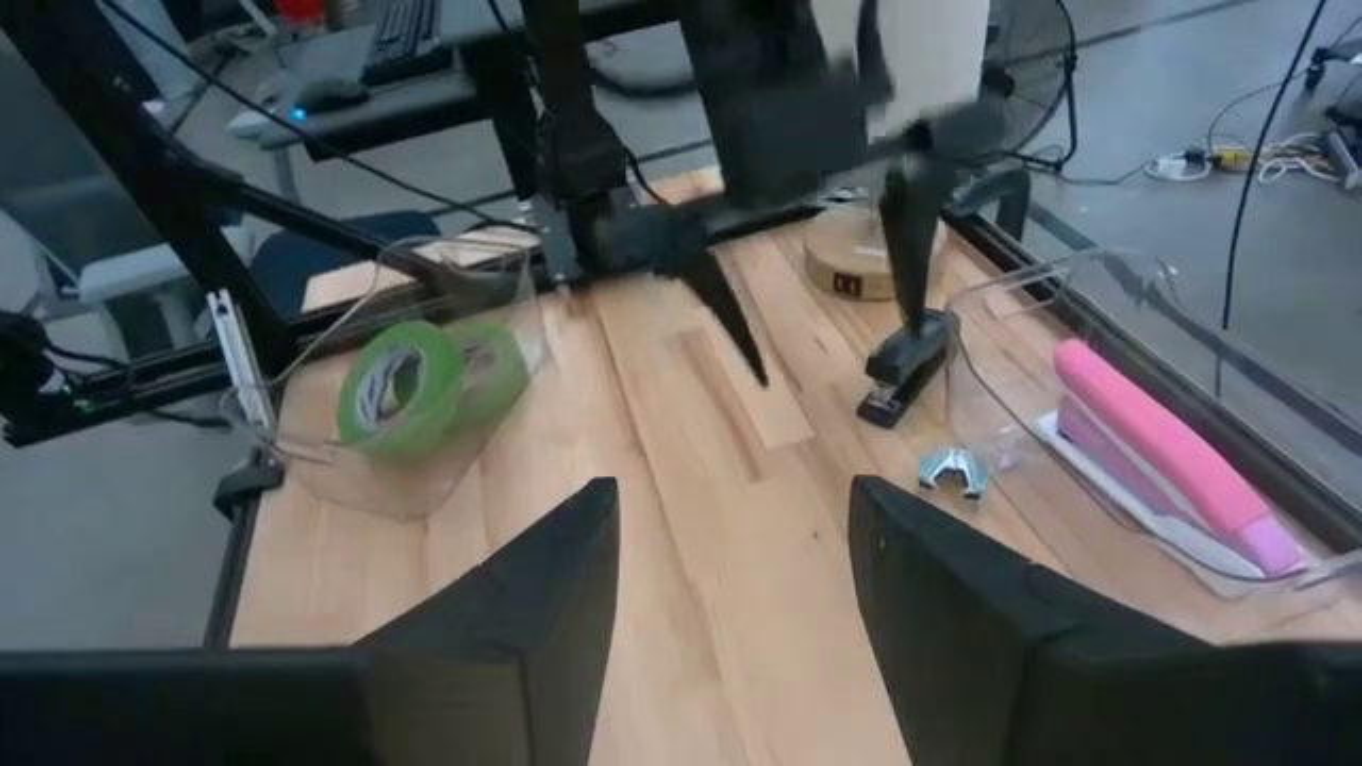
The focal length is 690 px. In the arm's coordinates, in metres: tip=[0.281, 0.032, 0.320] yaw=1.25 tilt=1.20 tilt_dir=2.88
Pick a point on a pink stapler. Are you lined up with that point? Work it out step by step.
Pink stapler: pixel (1171, 460)
Where the gripper would land if lowered vertically: below the image
Offset right in the image ≈ 0.251 m
Offset up in the image ≈ 0.209 m
Image right, in the arm's axes = (cos(yaw), sin(yaw)) = (cos(1.25), sin(1.25)) = (0.315, 0.949)
Image up, in the arm's axes = (-sin(yaw), cos(yaw)) = (-0.949, 0.315)
Move = offset right · image right + offset up · image up = 0.251 · (0.315, 0.949) + 0.209 · (-0.949, 0.315) = (-0.119, 0.304) m
New position = tip + move = (0.281, 0.032) + (-0.119, 0.304) = (0.162, 0.336) m
Distance to move = √((-0.119)² + 0.304²) = 0.326 m
Lined up (within 0.02 m)? 0.326 ≥ 0.02, so no
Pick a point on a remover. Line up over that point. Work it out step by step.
Remover: pixel (952, 469)
Where the gripper would land if lowered vertically: below the image
Offset right in the image ≈ 0.139 m
Offset up in the image ≈ 0.260 m
Image right, in the arm's axes = (cos(yaw), sin(yaw)) = (cos(1.25), sin(1.25)) = (0.315, 0.949)
Image up, in the arm's axes = (-sin(yaw), cos(yaw)) = (-0.949, 0.315)
Move = offset right · image right + offset up · image up = 0.139 · (0.315, 0.949) + 0.260 · (-0.949, 0.315) = (-0.203, 0.214) m
New position = tip + move = (0.281, 0.032) + (-0.203, 0.214) = (0.078, 0.246) m
Distance to move = √((-0.203)² + 0.214²) = 0.295 m
Lined up before moving (within 0.02 m)? 0.295 ≥ 0.02, so no
